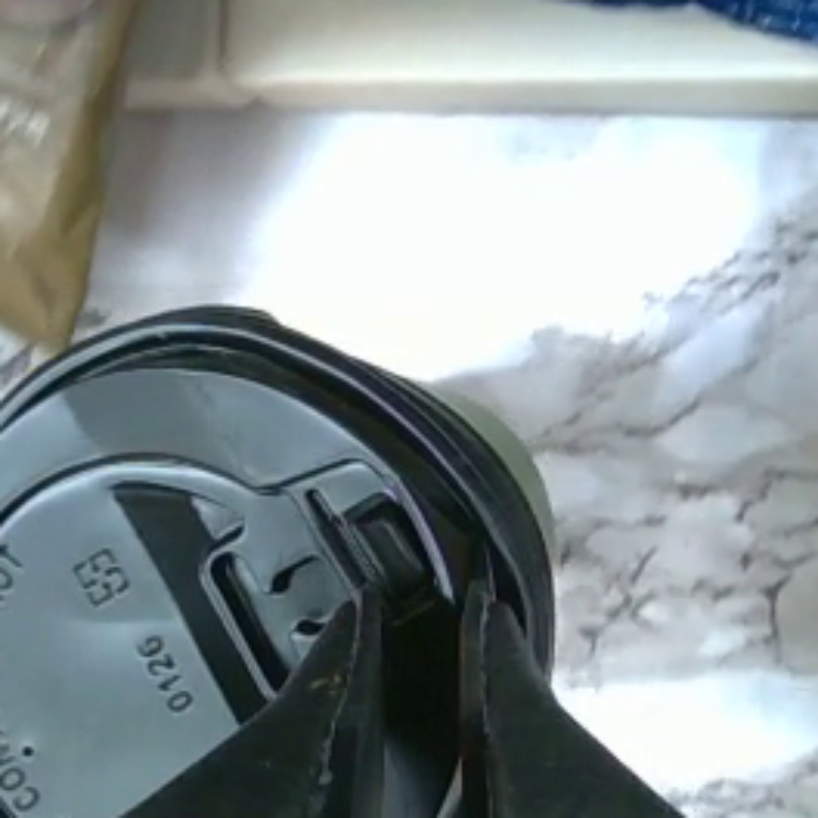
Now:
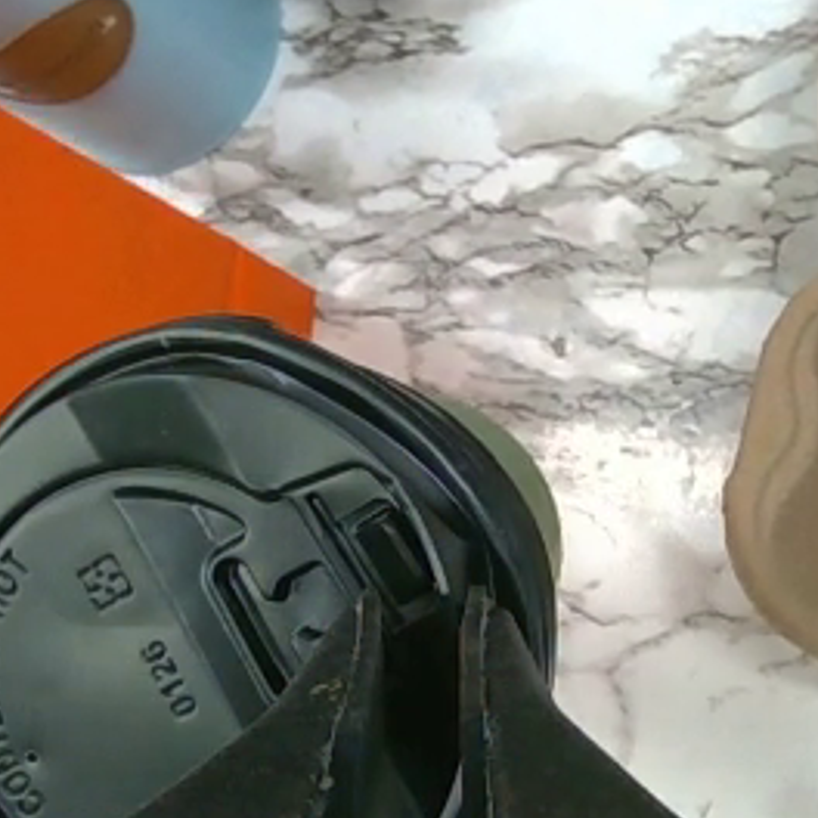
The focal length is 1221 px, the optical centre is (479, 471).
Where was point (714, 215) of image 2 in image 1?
[670, 568]
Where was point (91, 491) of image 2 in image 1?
moved
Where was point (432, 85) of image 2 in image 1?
hidden
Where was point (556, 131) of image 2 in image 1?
hidden
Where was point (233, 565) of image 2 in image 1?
moved
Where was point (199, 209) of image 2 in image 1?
out of view
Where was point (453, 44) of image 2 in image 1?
hidden
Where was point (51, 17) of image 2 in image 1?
out of view
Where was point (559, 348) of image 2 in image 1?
hidden
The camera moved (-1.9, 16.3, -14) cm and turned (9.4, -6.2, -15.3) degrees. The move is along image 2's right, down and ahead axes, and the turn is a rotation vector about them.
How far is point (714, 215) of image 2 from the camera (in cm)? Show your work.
Same point in image 1: (670, 568)
Lens distortion: small
Without the rotation = (670, 568) rotated by (-9.4, 6.2, 15.3) degrees = (753, 845)
Shift in y = 845 - 215 = 630 px
Pixels from centre = 845 - 471 = 374 px
Depth = (focal length · move down - pixels from centre · move ahead) / shift = (1221 · 16.3 - 374 · (-14)) / 630 = (19902.3 - (-5236)) / 630 = 25138.3 / 630 = 39.9 cm
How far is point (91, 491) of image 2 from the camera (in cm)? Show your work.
Same point in image 1: it moved, so can't triangulate
Depth by eye ≈ 15.6 cm
